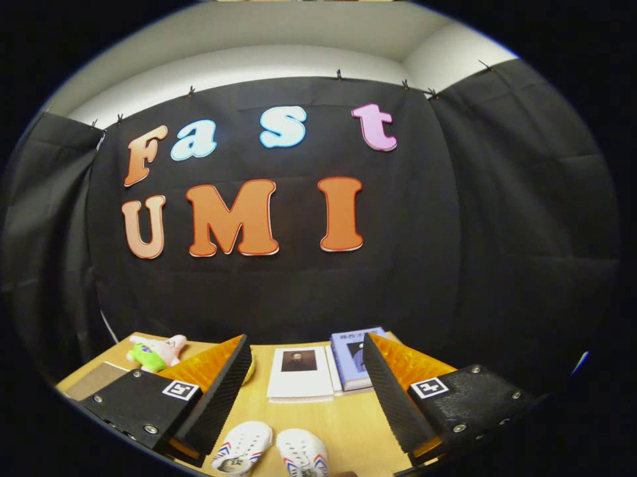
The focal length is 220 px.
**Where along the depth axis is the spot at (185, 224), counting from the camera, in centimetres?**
75.5

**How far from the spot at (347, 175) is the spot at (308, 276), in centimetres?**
46.9

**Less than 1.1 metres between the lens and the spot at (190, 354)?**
yes

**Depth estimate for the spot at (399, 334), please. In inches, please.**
33.4

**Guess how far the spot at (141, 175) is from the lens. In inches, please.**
28.6

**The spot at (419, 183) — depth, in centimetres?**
83.9

